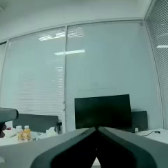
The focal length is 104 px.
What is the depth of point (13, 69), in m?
1.580
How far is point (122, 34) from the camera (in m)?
1.536
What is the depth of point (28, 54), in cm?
160.7
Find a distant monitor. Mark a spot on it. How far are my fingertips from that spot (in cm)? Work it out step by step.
Where the fingertips would meet: pixel (93, 127), depth ≈ 10.7 cm
Distant monitor: pixel (102, 111), depth ≈ 117.7 cm
Ahead = object depth − fingertip depth = 117.7 − 10.7 = 107.0 cm
Right of the fingertips ≈ 3.9 cm
Down from the fingertips ≈ 33.2 cm
Straight-line distance = √(ahead² + right² + down²) = √(107.0² + 3.9² + 33.2²) = 112.1 cm
